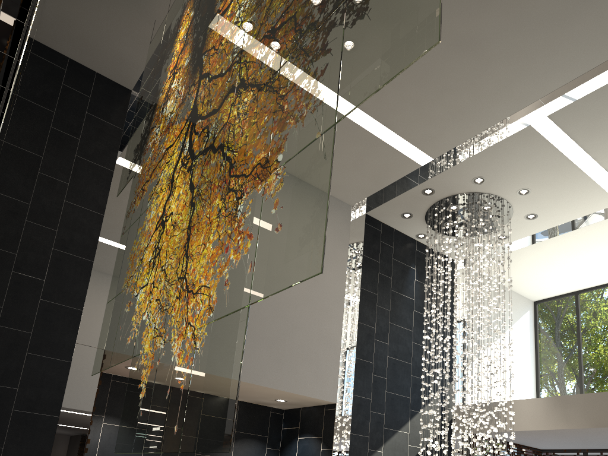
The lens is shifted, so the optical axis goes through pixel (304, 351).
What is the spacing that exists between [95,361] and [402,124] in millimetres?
4616

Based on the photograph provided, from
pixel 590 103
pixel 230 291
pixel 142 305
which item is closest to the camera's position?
pixel 230 291

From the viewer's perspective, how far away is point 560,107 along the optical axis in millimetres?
5705

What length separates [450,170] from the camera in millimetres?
6949

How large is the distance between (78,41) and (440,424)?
7.16 m

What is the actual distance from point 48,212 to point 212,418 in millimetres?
4333

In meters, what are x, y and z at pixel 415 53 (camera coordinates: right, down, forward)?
(0.33, -0.87, 1.50)

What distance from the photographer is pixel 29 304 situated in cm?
504

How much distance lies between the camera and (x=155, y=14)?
5.05 m

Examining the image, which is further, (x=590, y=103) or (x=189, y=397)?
(x=590, y=103)

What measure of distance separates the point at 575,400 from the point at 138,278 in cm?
661

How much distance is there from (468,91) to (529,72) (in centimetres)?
61

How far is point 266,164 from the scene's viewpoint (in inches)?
85.3

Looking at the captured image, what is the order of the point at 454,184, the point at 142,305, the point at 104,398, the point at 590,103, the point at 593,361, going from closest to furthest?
the point at 142,305
the point at 590,103
the point at 104,398
the point at 454,184
the point at 593,361

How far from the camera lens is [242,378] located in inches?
250

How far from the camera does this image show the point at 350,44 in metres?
1.83

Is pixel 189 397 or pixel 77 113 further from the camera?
pixel 77 113

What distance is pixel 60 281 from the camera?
525cm

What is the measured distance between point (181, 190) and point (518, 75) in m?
4.21

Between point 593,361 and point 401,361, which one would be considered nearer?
point 401,361

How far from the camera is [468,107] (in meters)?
5.83

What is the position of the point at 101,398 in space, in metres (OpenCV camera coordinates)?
(-2.59, 0.60, 6.56)

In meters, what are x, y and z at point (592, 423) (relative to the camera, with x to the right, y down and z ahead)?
(4.06, 1.02, 7.19)
